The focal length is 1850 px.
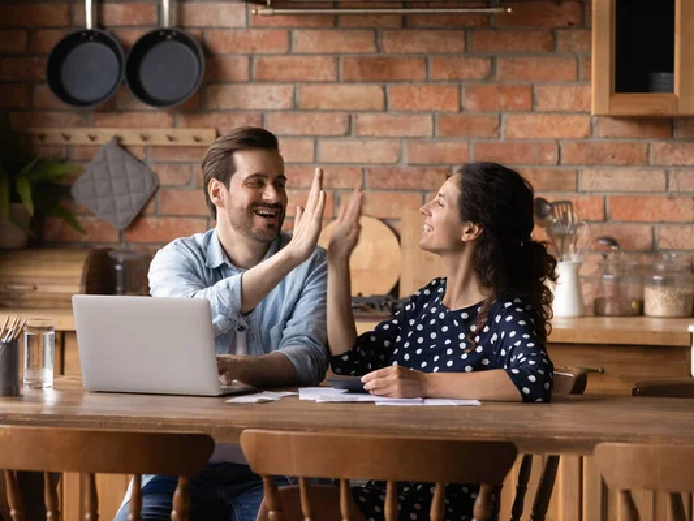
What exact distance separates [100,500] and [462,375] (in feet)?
7.59

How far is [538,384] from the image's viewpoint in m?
3.70

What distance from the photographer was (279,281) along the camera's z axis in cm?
421

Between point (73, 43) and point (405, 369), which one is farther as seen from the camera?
point (73, 43)

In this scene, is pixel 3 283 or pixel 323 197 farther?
pixel 3 283

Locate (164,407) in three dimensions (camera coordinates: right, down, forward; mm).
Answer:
(-353, 284, 3583)

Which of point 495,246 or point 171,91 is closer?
point 495,246

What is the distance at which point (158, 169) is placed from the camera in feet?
22.5

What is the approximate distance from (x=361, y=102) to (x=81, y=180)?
3.61 ft

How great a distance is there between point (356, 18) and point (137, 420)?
11.4 ft

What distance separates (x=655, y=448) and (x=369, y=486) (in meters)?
1.16

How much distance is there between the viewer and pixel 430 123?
6.61m

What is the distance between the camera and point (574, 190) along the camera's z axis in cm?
654

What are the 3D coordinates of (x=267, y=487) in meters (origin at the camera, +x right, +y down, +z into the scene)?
(-0.13, 0.37, 2.99)

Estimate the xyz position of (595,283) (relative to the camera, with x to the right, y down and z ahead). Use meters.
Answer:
(0.86, 0.08, 6.38)

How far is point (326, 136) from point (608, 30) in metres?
1.17

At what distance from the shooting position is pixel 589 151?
21.4 ft

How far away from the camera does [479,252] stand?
412 centimetres

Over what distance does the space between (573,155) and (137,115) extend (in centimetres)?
162

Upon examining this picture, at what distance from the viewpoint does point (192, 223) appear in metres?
6.84

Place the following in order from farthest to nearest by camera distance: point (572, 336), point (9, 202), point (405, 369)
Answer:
point (9, 202), point (572, 336), point (405, 369)

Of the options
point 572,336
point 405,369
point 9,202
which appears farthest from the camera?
point 9,202

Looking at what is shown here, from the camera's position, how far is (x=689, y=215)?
6449 mm
